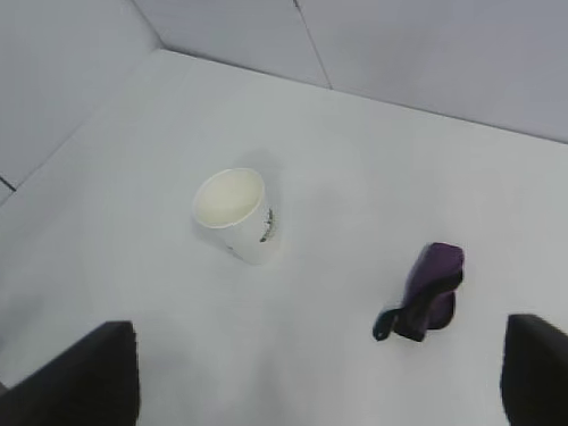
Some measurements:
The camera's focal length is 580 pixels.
| point (500, 269) range from camera | 63cm. |
| point (88, 299) distance from lens | 76cm. |
| point (515, 308) depth estimate | 60cm. |
| distance camera to point (160, 399) | 65cm. |
| point (3, 383) z-depth | 72cm. |
| point (1, 148) range from camera | 91cm. |
